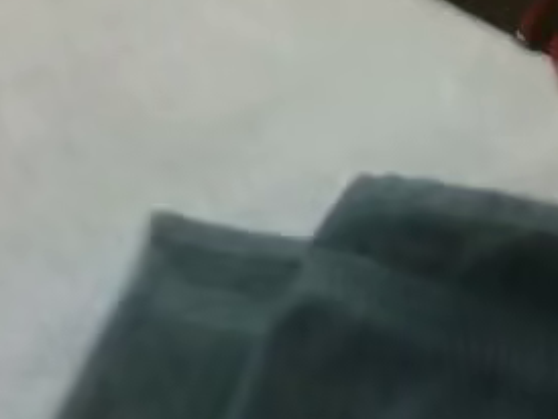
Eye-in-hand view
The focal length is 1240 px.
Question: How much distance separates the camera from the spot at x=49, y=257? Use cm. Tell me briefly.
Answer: About 45.4 cm from the camera.

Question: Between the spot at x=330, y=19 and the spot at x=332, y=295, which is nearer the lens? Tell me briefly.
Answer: Closer: the spot at x=332, y=295

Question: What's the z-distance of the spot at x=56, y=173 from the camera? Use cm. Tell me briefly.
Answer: Looks like 49.0 cm.

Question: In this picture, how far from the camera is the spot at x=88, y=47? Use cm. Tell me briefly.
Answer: Maybe 55.7 cm.

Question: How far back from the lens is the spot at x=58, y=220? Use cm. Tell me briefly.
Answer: Maybe 47.0 cm.

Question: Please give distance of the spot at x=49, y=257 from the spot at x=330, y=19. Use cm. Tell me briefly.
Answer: Looks like 21.5 cm.

